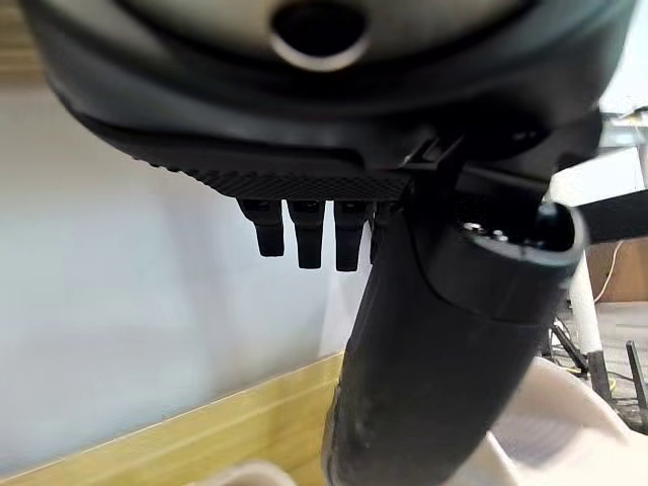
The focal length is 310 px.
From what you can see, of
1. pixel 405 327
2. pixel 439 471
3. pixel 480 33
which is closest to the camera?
pixel 480 33

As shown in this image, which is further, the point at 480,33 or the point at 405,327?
the point at 405,327

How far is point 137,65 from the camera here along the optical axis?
4.5cm

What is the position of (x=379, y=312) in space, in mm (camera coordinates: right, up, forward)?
(9, -13, 66)

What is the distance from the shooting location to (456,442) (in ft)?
0.25

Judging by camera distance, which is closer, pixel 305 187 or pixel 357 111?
pixel 357 111

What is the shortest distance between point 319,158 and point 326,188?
0.02 metres

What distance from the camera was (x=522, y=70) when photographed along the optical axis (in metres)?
0.04

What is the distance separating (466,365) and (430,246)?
0.083ft

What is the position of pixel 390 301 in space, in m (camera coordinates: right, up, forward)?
(0.010, -0.010, 0.063)

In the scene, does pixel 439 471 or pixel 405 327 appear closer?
pixel 405 327

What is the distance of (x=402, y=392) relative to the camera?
6.8 cm

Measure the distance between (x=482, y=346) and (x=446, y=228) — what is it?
24 millimetres

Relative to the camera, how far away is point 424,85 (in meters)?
0.04

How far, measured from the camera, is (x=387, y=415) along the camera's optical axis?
7.3 centimetres

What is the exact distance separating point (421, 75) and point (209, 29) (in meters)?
0.03

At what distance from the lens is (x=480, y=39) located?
0.04 m

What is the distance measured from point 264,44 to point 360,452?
95 mm

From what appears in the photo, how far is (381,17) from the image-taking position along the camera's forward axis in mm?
39

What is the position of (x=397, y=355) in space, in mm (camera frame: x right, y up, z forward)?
(12, -21, 64)

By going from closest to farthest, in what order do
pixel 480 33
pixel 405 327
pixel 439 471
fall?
1. pixel 480 33
2. pixel 405 327
3. pixel 439 471

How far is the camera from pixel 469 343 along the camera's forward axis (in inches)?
2.25

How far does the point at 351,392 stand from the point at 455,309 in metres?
0.04
